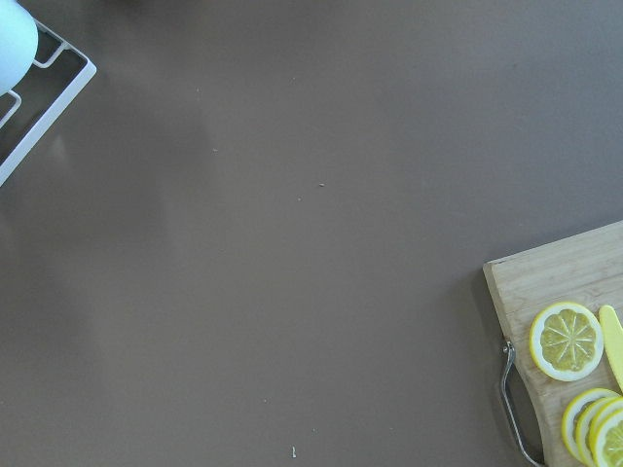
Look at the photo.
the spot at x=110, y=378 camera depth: 0.34m.
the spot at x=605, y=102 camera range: 0.39m.
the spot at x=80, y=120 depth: 0.36m.
